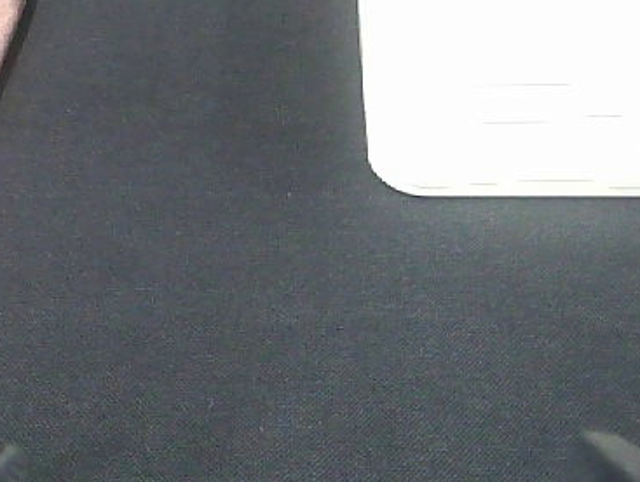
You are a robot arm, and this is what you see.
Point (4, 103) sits 52.9 cm from the camera.
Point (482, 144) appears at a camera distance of 44.8 cm.
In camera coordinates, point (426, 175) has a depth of 47.2 cm.
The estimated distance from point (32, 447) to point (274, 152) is 21.8 cm.
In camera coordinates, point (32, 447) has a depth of 37.9 cm.
